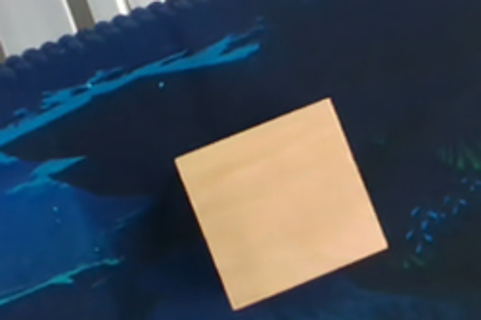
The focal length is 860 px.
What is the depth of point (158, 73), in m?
0.371
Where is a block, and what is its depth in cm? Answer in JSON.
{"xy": [274, 188], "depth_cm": 31.2}
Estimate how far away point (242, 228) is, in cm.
31.1
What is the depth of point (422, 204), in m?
0.375
